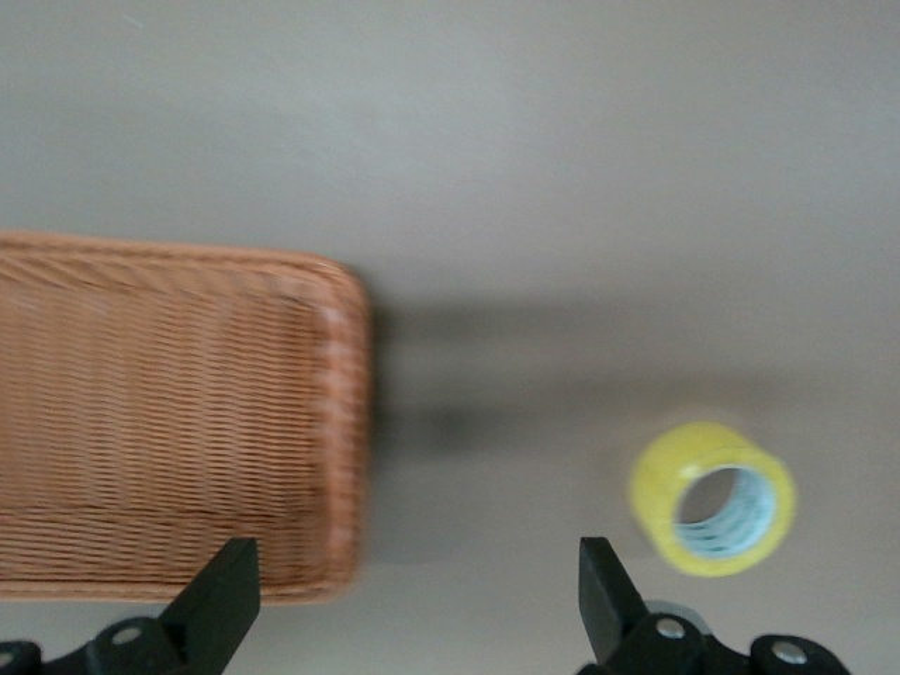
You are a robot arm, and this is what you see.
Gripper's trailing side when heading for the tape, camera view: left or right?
Left
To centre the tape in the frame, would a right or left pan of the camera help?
Right
